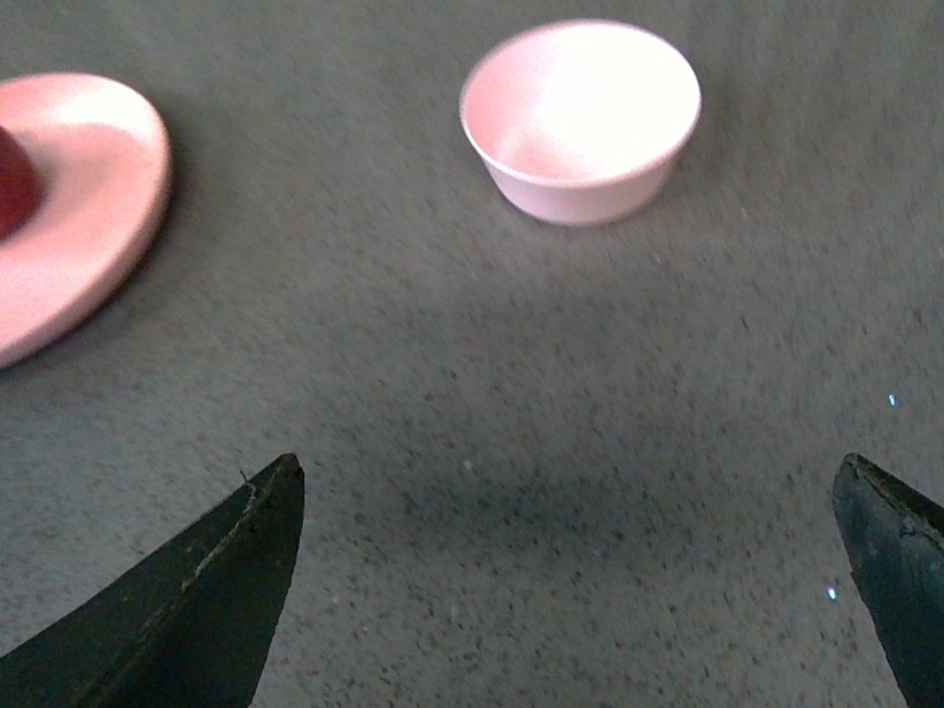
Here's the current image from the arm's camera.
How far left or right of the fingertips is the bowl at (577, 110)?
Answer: That's 0.027 meters to the right.
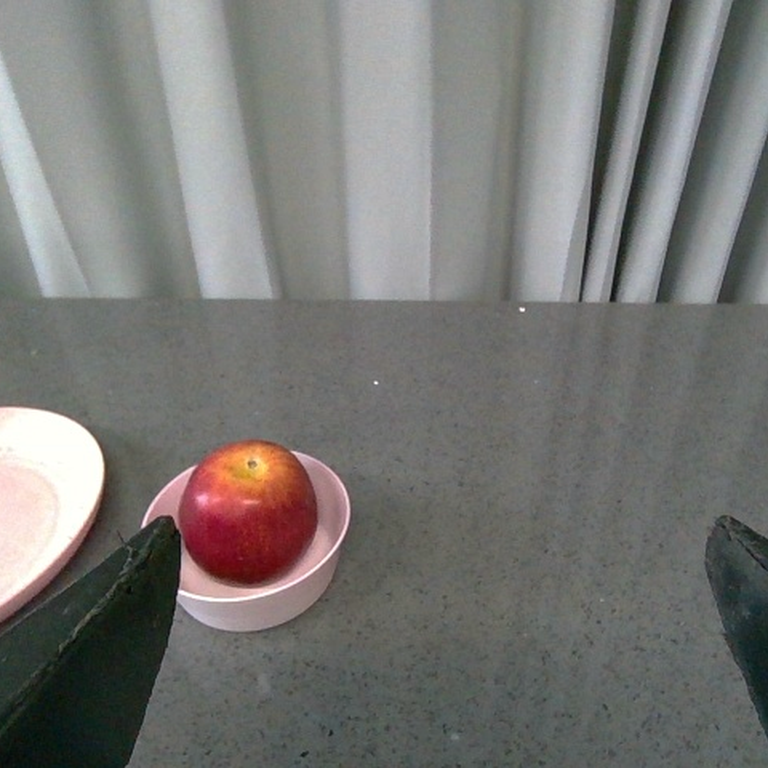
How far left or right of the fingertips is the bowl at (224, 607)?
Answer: That's 0.097 meters to the left.
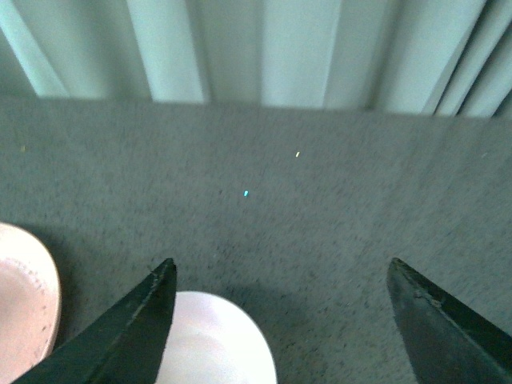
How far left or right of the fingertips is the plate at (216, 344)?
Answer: That's 0.039 meters to the left.
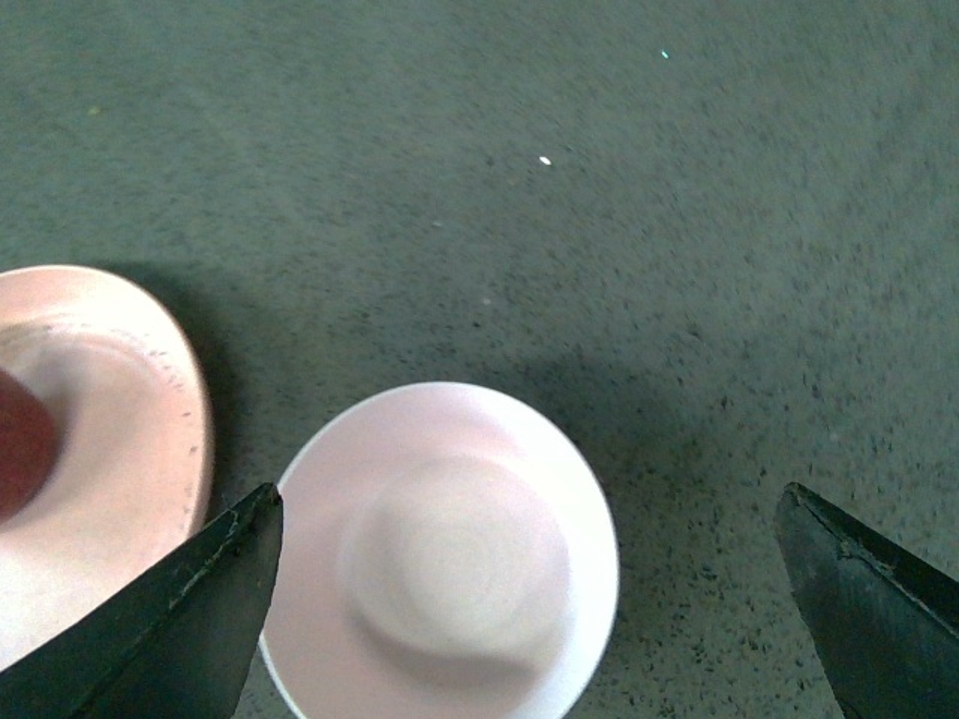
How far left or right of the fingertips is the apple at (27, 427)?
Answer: That's 0.208 meters to the left.
